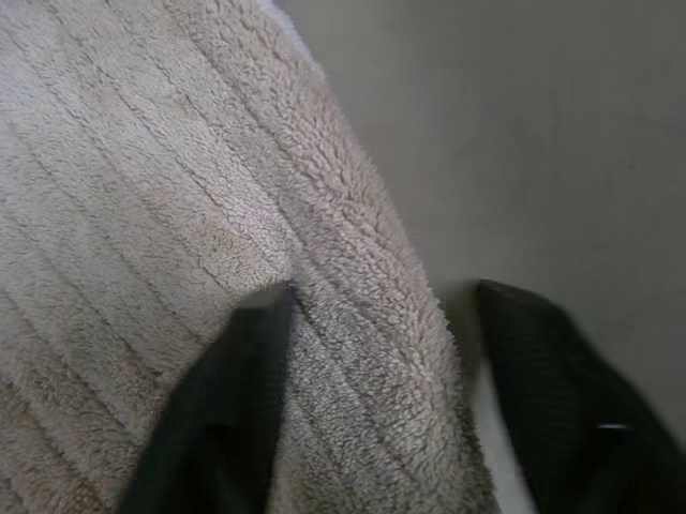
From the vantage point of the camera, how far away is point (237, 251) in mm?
98

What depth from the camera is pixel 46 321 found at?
9.5 centimetres

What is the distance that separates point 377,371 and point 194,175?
0.200 feet

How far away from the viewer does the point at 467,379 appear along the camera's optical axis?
0.294 feet

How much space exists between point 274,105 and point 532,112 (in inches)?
2.53

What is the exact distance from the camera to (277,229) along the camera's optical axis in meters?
0.097

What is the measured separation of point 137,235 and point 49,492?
0.185 ft

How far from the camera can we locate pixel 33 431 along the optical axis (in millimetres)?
89

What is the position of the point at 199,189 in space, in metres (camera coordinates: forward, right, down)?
(0.099, -0.033, -0.016)

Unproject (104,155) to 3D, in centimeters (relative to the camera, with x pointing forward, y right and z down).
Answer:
(10.0, -5.7, -2.5)

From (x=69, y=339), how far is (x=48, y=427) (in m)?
0.019

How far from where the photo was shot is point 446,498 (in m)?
0.081

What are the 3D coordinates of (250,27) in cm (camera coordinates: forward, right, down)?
(9.8, -2.2, -5.4)

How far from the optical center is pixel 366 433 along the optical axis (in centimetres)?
8.6

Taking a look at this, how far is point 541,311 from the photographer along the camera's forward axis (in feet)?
0.254

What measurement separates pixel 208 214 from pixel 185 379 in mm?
42

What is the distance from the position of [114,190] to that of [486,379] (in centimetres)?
9.4

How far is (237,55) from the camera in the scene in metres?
0.098
